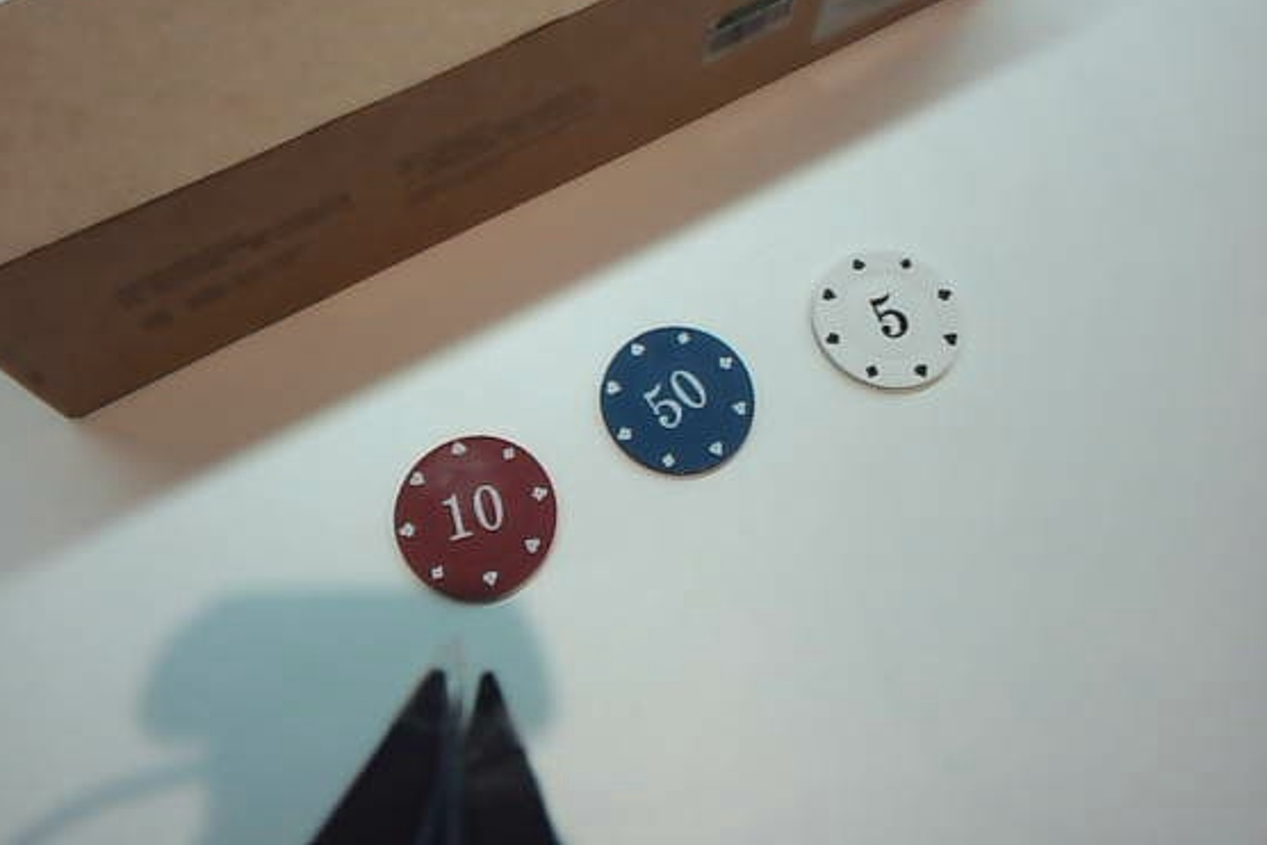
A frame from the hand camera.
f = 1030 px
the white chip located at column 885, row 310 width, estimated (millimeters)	38
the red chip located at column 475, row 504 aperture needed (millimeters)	38
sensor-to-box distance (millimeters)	210
